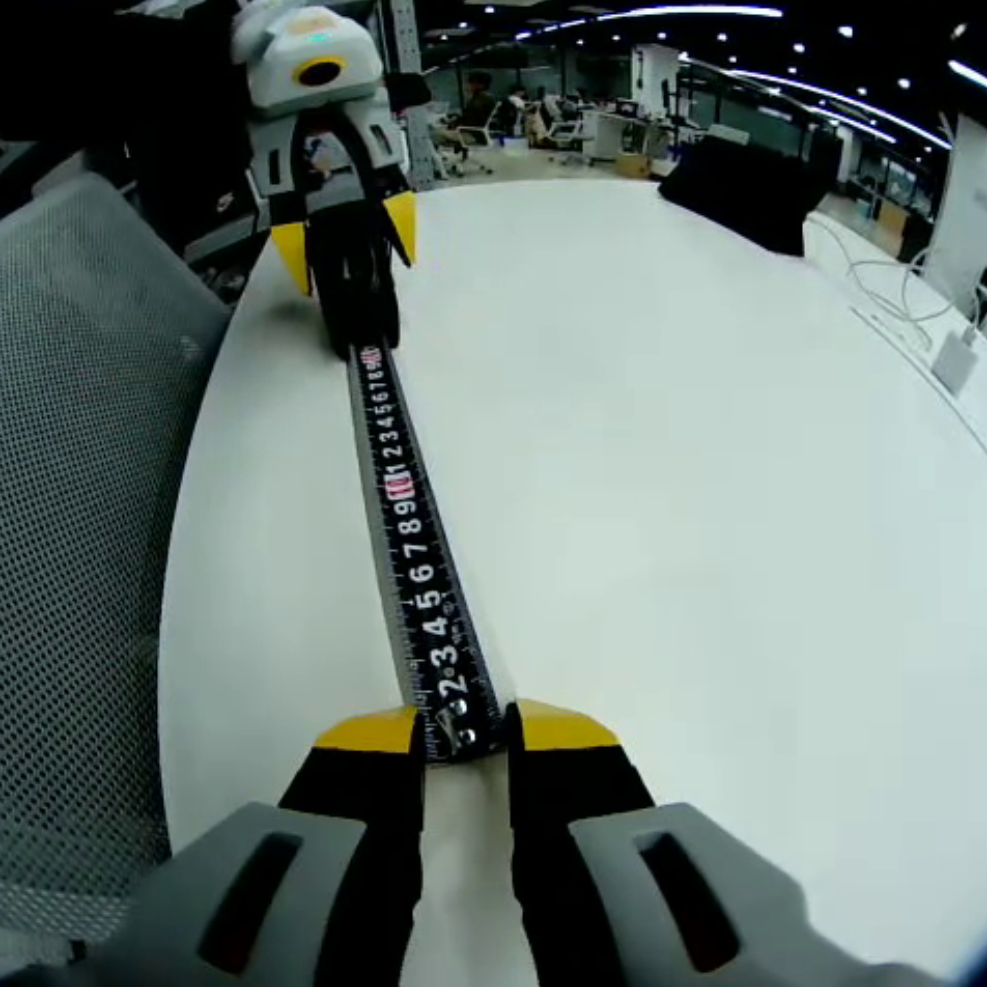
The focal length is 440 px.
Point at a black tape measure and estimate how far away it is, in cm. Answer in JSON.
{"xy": [434, 643], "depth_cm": 13.5}
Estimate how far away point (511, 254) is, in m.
0.331
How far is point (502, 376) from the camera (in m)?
0.224
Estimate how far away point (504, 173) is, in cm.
324.6
